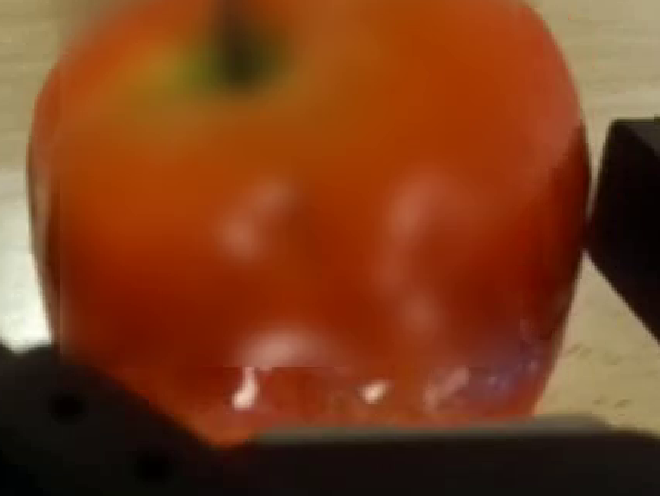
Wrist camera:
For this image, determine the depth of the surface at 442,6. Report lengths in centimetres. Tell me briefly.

14.9 centimeters.

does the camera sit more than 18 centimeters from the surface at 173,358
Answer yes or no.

No.

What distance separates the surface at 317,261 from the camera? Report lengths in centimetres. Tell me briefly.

13.3 centimeters or so.

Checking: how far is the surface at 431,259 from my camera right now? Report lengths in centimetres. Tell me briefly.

Estimated at 13.7 centimeters.

